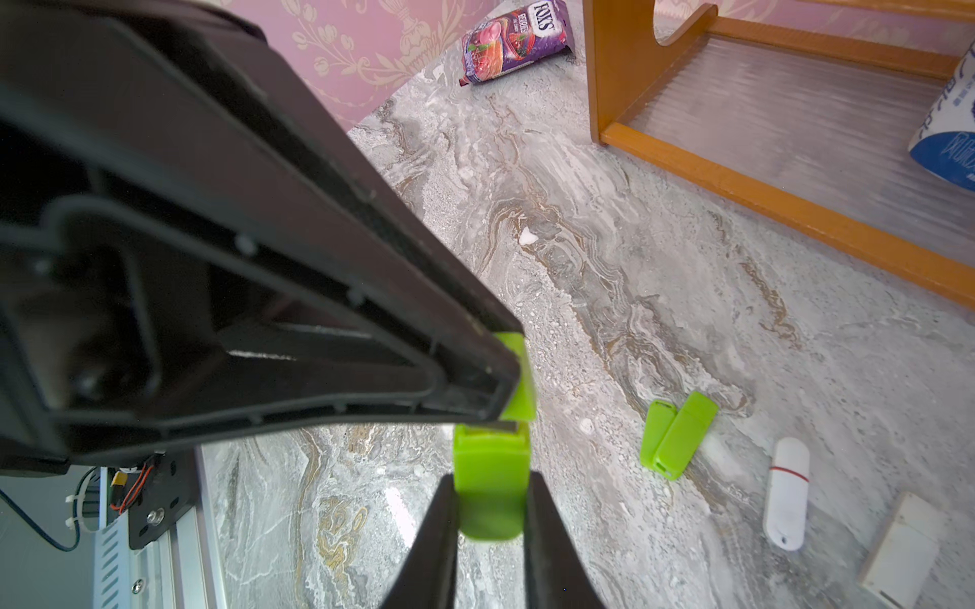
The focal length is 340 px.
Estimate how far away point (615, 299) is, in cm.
29.2
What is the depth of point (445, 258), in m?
0.068
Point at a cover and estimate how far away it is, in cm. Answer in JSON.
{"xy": [525, 397], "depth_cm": 7.1}
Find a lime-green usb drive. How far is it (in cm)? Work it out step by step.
Position in the image: (492, 475)
Edges: (453, 432), (530, 440)
Span in the image = sqrt((530 - 453)^2 + (440 - 432)^2) = 77 px
Actual span: about 1.8 cm
Depth = focal length * actual span / span in the image = 340 * 1.8 / 77 = 7.9 cm
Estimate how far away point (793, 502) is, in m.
0.199
